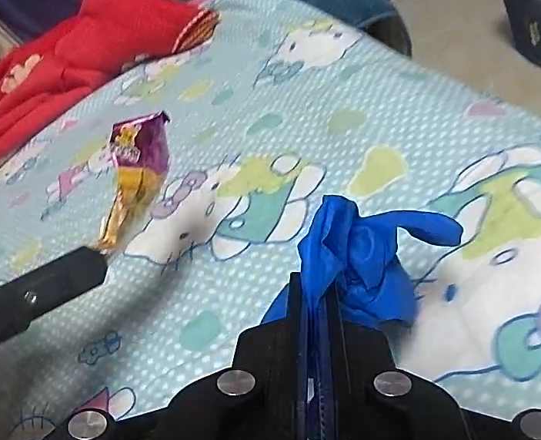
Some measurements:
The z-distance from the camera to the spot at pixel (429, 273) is 19.0 centimeters.
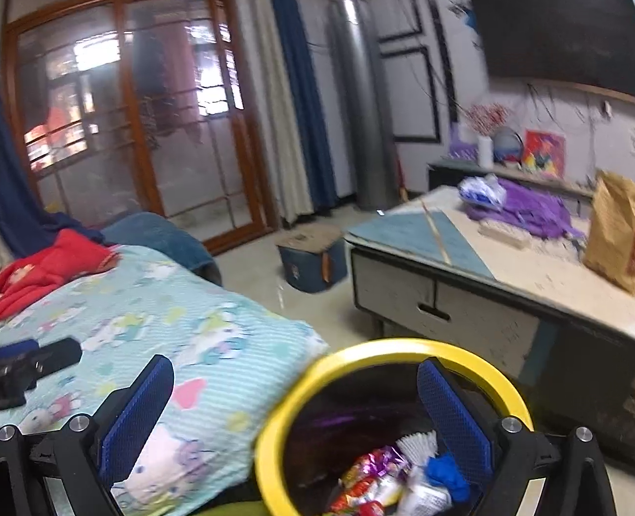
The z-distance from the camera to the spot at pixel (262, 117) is 200.0 centimeters.
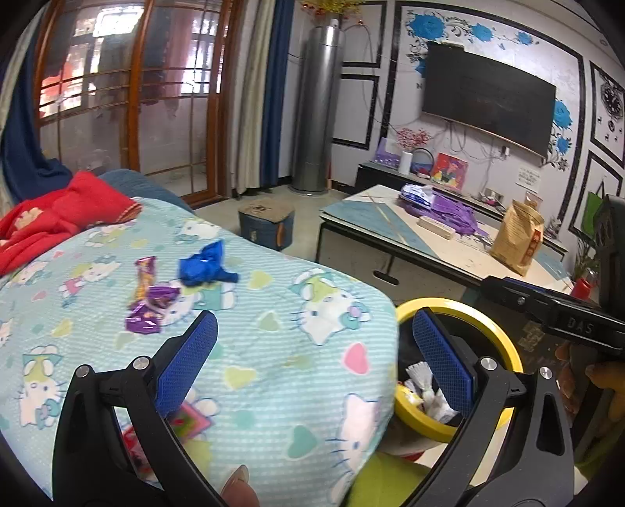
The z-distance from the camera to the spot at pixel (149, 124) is 133.2 centimeters.
